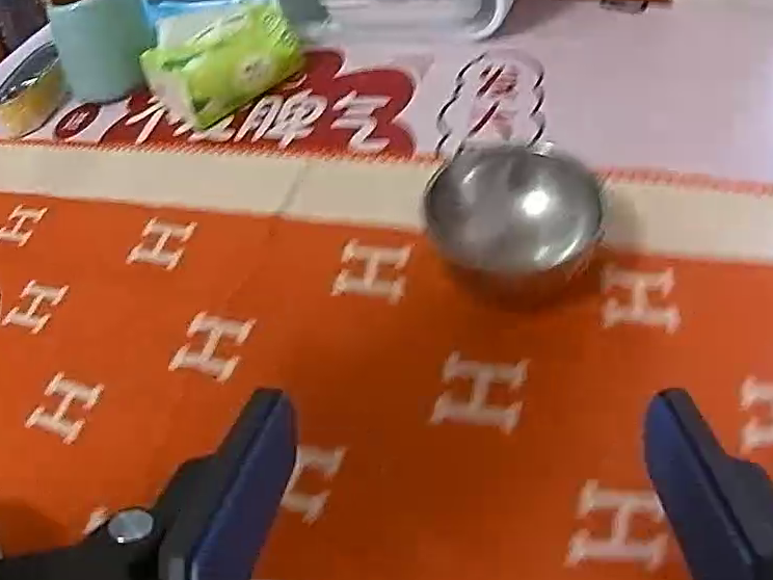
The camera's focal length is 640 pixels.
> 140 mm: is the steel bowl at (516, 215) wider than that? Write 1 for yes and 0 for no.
0
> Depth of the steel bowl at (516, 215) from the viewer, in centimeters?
39.2
